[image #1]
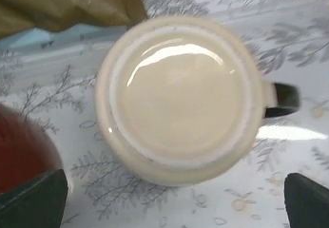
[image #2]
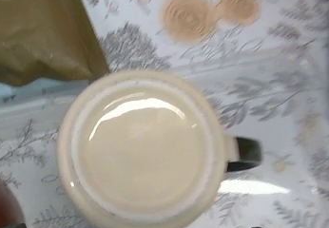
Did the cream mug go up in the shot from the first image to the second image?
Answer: No
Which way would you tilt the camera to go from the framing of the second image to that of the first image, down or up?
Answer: Down
